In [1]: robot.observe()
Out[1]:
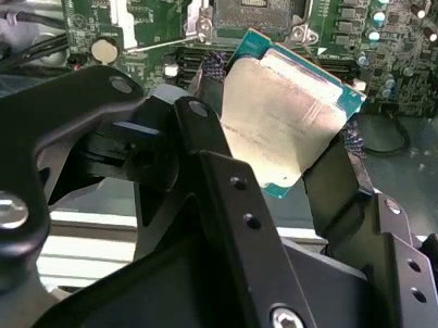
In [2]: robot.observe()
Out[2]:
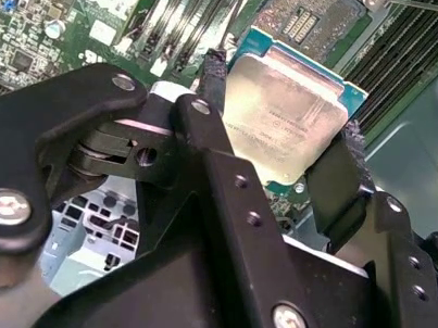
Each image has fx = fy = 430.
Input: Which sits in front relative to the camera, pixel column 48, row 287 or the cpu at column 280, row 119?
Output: pixel column 48, row 287
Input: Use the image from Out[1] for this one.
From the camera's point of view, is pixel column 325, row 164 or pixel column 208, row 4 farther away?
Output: pixel column 208, row 4
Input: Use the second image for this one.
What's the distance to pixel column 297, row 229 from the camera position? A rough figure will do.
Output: 330 mm
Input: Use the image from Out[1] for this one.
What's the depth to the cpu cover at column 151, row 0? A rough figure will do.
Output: 315 mm
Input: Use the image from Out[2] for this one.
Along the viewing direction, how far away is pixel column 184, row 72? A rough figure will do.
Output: 267 mm
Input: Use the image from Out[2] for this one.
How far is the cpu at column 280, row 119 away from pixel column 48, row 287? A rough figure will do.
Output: 95 mm
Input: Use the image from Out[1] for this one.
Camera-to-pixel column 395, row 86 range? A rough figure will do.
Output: 336 mm
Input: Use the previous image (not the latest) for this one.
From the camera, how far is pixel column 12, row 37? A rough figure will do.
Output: 358 mm
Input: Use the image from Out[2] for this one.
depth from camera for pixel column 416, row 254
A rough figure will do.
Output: 96 mm
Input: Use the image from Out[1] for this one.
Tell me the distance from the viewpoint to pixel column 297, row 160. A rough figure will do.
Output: 153 mm
